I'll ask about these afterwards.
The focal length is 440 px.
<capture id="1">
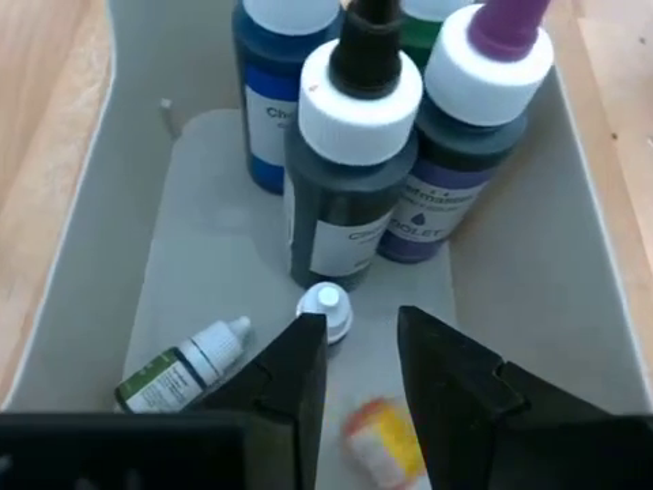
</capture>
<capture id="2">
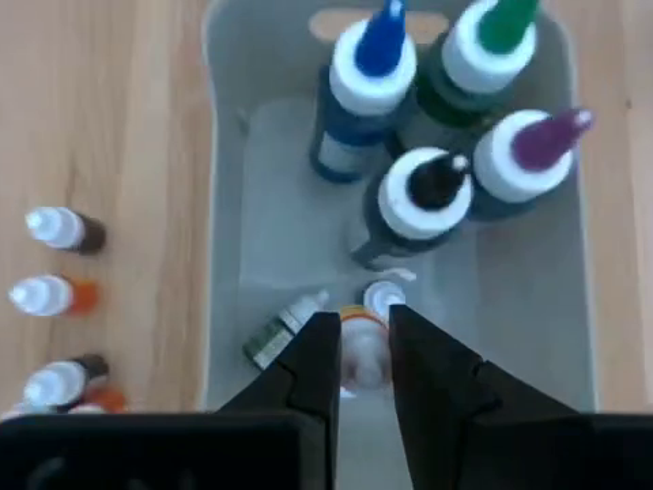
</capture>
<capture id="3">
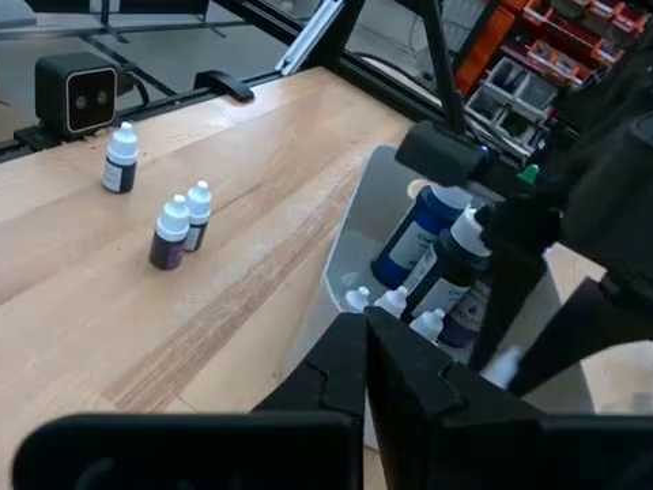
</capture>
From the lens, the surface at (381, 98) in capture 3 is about 25.5 inches away.
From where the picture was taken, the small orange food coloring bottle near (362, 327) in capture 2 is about 3.9 inches away.
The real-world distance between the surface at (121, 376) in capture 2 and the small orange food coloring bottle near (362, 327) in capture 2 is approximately 6.7 inches.
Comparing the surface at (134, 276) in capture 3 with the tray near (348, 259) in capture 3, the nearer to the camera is the surface at (134, 276) in capture 3.
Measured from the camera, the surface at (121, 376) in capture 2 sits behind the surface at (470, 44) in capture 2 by 2.9 inches.
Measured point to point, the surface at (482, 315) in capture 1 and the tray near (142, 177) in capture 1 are 5.3 inches apart.
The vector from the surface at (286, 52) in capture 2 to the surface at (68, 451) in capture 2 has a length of 7.6 inches.
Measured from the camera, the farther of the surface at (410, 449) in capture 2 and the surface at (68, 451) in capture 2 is the surface at (410, 449) in capture 2.
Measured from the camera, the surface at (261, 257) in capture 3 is 12.0 inches away.
